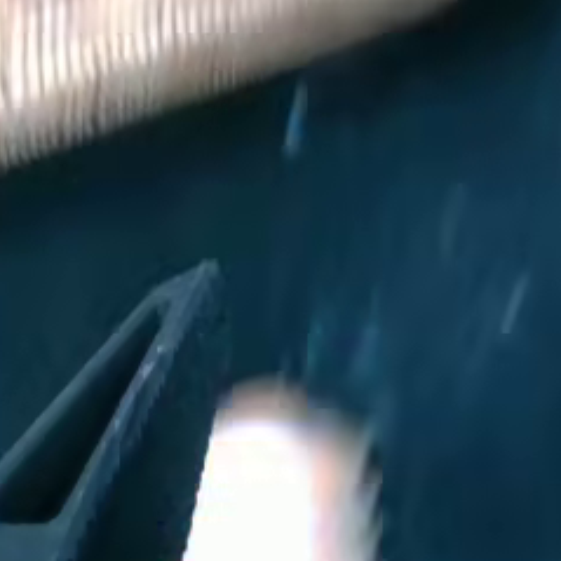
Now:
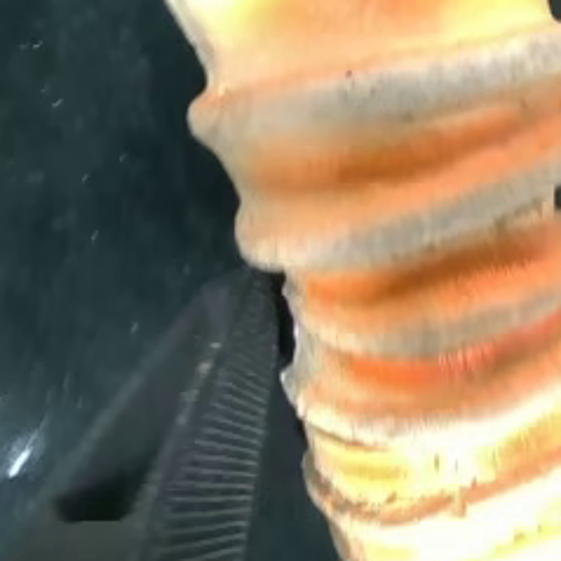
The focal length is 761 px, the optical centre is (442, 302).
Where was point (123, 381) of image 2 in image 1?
out of view
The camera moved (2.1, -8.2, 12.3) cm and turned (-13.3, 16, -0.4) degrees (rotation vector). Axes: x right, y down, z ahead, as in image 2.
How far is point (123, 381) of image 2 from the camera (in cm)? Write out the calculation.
In image 1: out of view, so can't triangulate
Estimated depth: about 12.3 cm
